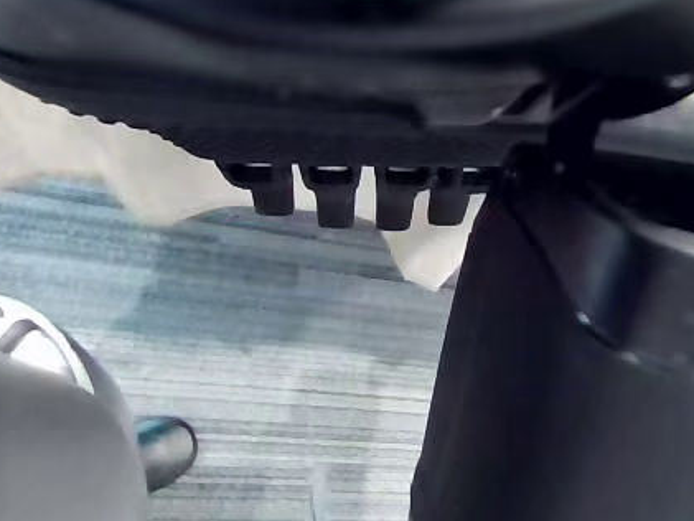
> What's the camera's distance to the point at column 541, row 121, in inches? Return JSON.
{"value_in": 2.4}
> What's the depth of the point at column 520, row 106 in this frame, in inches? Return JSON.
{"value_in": 2.3}
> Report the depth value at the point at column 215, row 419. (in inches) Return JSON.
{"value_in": 23.6}
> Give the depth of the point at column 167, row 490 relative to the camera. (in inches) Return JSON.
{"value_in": 22.5}
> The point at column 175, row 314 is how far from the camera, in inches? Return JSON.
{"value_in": 24.3}
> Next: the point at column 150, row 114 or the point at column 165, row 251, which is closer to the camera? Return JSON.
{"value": "point at column 150, row 114"}
